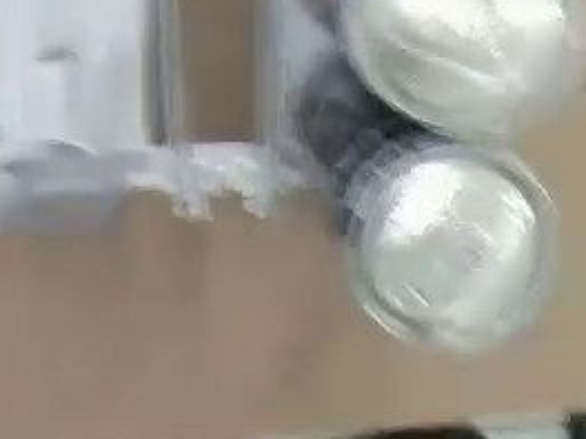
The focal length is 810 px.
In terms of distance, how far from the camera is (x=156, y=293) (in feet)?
1.165

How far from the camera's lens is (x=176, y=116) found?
32.6 centimetres

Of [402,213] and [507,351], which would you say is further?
[507,351]

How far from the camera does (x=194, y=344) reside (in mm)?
365

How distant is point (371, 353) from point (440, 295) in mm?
180

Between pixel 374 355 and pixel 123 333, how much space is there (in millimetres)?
118

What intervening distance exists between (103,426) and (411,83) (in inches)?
10.29

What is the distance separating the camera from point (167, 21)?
311 millimetres

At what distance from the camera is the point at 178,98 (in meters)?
0.323

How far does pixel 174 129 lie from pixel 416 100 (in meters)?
0.161

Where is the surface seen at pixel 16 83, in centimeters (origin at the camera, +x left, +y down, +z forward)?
(11.0, -5.6, 30.6)

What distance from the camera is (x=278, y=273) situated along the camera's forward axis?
14.09 inches

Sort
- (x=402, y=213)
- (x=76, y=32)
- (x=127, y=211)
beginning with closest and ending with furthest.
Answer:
(x=402, y=213) < (x=76, y=32) < (x=127, y=211)

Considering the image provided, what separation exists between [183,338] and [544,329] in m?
0.176

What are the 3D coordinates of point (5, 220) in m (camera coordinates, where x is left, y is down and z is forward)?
(0.113, -0.003, 0.304)

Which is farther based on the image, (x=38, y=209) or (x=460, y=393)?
(x=460, y=393)

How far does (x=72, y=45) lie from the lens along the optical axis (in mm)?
306

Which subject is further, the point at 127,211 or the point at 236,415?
the point at 236,415

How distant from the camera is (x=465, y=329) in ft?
0.677

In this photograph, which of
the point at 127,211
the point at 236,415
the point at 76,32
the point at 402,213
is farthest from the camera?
the point at 236,415

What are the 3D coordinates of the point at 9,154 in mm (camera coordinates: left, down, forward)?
(114, -29, 312)

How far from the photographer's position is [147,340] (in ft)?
1.189

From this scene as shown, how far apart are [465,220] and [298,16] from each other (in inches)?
5.73
